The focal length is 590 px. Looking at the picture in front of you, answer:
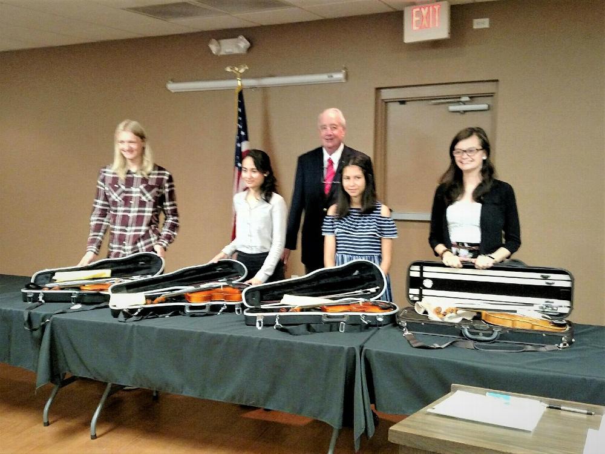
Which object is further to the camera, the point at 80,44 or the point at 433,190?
the point at 80,44

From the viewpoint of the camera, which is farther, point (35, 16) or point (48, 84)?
point (48, 84)

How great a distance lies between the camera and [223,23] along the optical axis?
4.93m

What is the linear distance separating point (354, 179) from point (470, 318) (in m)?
0.83

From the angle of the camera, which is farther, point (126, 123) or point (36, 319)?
point (126, 123)

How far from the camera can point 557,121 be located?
411cm

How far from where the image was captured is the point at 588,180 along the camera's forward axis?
404 centimetres

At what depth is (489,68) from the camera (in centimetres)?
429

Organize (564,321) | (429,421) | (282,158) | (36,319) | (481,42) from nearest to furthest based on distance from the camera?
(429,421)
(564,321)
(36,319)
(481,42)
(282,158)

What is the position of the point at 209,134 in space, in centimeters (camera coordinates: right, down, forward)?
(-85, -84, 538)

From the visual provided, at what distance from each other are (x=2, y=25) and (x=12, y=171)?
1808 mm

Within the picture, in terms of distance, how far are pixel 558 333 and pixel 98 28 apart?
4630 millimetres

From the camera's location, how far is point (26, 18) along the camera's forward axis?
4887 millimetres

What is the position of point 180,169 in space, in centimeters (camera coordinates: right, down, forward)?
(-114, -54, 555)

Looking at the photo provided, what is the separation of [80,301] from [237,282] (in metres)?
0.73

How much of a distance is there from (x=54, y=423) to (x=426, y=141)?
10.6 ft

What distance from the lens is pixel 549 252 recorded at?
4.20m

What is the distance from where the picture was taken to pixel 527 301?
92.0 inches

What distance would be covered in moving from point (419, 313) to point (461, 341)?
277 millimetres

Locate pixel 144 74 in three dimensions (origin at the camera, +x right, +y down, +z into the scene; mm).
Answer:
(-1494, -1442, 5625)

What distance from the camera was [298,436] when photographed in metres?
2.87

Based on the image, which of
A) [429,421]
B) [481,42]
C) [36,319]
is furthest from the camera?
[481,42]

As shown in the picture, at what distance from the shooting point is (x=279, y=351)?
7.11 feet
